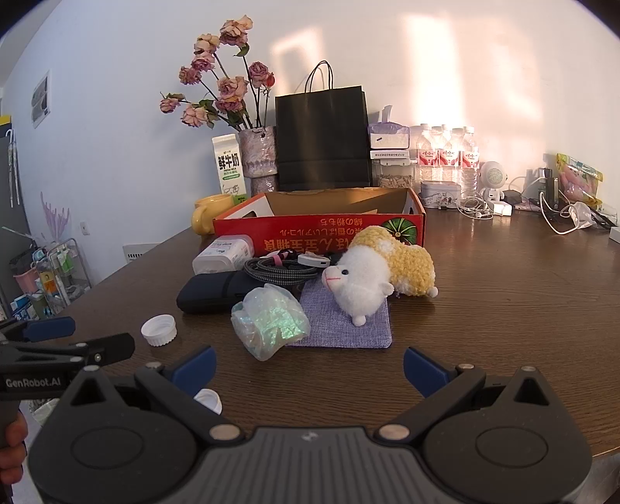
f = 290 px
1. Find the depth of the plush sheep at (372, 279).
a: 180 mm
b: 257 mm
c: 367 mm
b
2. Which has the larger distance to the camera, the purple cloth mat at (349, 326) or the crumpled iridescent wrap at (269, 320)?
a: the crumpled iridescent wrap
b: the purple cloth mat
b
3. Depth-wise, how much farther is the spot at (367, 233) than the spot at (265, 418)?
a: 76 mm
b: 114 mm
b
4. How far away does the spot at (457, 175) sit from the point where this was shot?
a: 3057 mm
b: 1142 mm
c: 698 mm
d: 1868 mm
c
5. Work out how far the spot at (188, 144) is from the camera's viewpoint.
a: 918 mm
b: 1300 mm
a
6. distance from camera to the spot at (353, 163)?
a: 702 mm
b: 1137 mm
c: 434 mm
a
